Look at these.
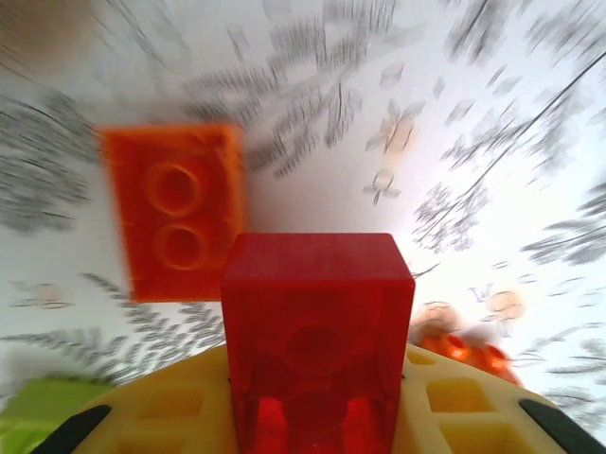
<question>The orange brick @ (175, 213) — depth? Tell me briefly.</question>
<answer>The camera is 9.5 cm from the orange brick @ (175, 213).</answer>
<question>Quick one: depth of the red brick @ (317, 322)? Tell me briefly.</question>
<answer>About 5.7 cm from the camera.</answer>
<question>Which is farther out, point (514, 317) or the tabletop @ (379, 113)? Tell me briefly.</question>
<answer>Point (514, 317) is deeper.</answer>
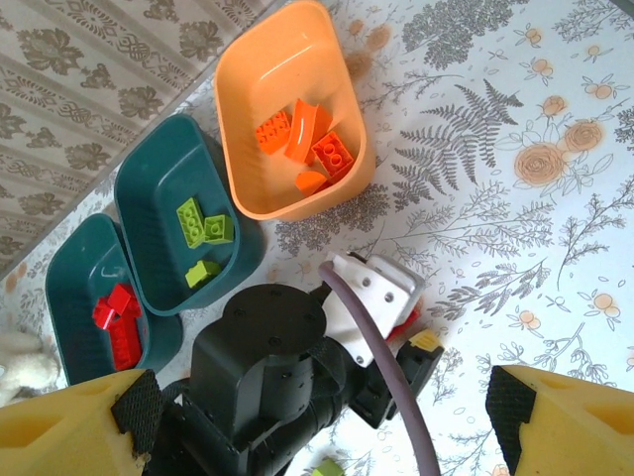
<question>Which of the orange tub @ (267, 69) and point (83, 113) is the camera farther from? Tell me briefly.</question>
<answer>Point (83, 113) is farther.</answer>
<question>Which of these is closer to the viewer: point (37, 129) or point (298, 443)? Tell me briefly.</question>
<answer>Point (298, 443) is in front.</answer>
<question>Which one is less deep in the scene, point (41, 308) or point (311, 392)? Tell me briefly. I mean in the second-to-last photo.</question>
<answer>Point (311, 392) is nearer.</answer>
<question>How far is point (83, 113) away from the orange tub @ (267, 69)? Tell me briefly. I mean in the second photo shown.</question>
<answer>That's roughly 30.8 cm.</answer>
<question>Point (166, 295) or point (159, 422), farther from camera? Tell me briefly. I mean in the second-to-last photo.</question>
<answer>The farther one is point (166, 295).</answer>
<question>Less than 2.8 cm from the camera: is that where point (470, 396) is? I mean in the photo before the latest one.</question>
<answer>no</answer>
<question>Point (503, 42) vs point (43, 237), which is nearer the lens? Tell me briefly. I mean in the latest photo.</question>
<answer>Should be point (503, 42).</answer>
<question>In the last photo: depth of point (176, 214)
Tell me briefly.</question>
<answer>Looks like 55.5 cm.</answer>
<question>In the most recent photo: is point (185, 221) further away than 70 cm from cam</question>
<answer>no</answer>
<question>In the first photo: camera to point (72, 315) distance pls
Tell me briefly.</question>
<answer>13.0 cm from the camera.</answer>
